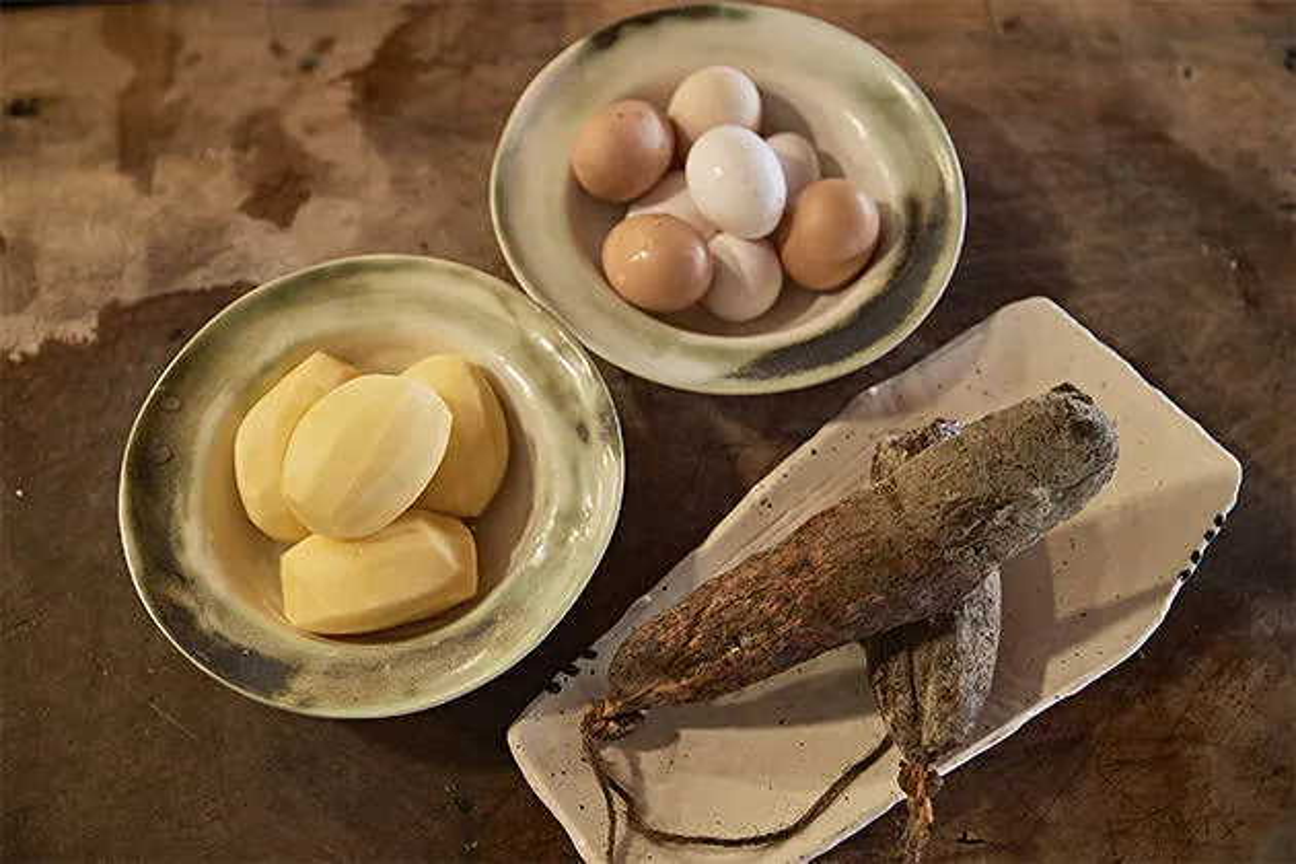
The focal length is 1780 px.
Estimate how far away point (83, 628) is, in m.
0.86
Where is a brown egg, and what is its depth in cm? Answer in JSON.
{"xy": [657, 262], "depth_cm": 87.9}
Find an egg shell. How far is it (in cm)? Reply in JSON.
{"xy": [737, 182], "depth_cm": 89.2}
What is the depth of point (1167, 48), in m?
1.06
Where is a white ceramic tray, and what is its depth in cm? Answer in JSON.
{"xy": [830, 694], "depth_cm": 84.1}
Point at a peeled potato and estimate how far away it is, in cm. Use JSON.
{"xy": [379, 574], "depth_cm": 79.6}
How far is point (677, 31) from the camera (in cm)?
95.8
